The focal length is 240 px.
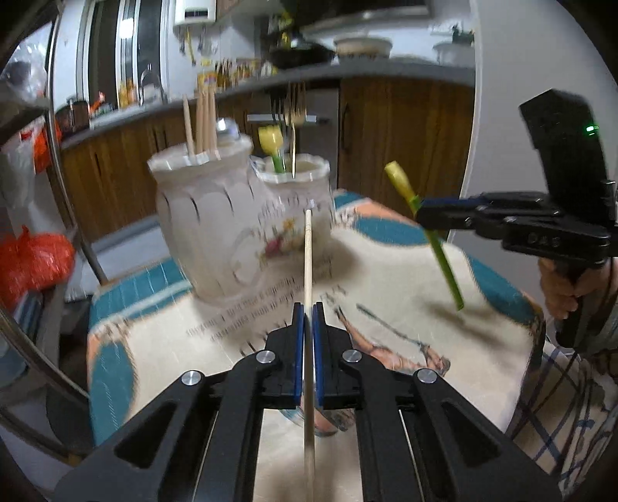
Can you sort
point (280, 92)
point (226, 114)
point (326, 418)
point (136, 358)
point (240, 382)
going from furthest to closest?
1. point (226, 114)
2. point (280, 92)
3. point (136, 358)
4. point (326, 418)
5. point (240, 382)

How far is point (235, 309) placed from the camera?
20.3 cm

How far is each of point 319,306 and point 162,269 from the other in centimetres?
21.0

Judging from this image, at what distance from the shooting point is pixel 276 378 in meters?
0.073

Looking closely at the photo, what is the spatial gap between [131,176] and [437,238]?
1.582 meters

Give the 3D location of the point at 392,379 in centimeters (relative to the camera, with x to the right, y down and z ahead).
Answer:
(2.8, 4.1, 6.6)

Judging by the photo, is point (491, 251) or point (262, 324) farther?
point (491, 251)

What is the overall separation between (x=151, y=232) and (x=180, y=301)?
1.448 meters

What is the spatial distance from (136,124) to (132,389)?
1.497 m

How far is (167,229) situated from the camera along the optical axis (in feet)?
0.510

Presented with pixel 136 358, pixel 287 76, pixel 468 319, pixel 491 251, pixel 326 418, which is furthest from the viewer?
pixel 287 76

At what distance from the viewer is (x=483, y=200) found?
149mm

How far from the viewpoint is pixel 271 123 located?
90.5 centimetres

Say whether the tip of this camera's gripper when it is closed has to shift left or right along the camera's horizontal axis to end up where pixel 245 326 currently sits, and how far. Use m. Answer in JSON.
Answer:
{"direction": "left", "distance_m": 0.050}

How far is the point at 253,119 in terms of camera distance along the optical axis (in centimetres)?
94.5

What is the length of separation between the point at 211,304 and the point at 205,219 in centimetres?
9.2

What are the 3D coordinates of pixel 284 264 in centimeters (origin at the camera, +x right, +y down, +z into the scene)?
(-2.2, 1.2, 24.6)

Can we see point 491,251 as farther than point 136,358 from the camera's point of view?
Yes

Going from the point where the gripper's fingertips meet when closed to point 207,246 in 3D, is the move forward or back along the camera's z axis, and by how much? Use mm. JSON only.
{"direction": "forward", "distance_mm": 29}

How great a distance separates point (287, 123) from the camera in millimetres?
253

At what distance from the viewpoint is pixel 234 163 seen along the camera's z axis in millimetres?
150

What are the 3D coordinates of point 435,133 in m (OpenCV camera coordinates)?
(0.304, -0.281, 0.446)

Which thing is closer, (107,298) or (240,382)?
(240,382)

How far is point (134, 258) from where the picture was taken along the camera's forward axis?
3.669 feet

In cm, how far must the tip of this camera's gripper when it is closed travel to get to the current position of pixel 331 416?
7.2

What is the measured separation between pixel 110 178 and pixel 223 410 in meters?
1.587

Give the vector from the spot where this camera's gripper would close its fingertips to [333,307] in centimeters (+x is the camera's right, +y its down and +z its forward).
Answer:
(2.4, 1.3, 7.5)
